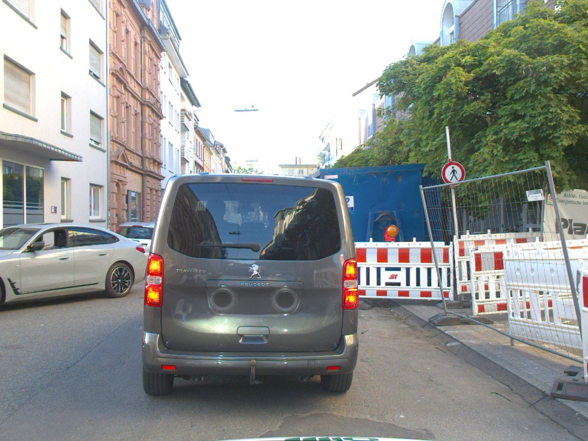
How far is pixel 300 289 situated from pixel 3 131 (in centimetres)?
1371

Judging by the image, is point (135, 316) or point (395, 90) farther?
point (395, 90)

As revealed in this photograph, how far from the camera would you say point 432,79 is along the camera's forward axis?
11.1 metres

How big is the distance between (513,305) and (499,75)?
15.1 feet

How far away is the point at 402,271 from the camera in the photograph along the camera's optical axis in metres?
12.4

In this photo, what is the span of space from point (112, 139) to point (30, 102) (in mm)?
8566

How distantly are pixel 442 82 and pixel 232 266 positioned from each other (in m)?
7.31

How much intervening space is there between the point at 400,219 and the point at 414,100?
2.67 meters

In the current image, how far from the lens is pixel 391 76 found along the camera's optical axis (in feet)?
41.4

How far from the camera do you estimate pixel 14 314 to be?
9845mm

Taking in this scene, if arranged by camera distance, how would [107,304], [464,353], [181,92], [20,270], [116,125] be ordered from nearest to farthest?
[464,353], [20,270], [107,304], [116,125], [181,92]

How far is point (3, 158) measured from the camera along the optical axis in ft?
51.7

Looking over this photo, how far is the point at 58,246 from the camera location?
1061 centimetres

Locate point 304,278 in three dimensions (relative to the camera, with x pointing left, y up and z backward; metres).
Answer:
(-0.09, -0.45, -4.80)

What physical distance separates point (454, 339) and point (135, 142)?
27.6m

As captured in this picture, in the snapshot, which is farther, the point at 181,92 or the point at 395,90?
the point at 181,92

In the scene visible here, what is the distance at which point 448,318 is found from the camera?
338 inches

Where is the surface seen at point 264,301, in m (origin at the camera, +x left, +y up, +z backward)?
(0.23, -0.62, -4.73)

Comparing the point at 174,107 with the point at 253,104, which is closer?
the point at 253,104

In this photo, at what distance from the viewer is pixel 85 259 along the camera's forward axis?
439 inches

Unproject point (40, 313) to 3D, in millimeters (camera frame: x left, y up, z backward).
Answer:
(4194, -1464, -9866)

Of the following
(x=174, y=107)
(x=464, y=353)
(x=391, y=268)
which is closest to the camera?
(x=464, y=353)

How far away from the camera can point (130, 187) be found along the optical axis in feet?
100
